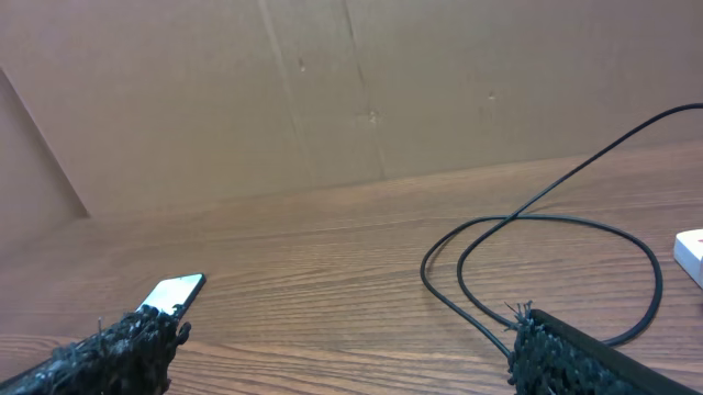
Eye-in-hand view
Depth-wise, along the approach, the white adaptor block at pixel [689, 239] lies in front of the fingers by 0.184 meters.
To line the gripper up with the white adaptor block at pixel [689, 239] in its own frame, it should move 0.283 meters to the right and 0.084 meters down.
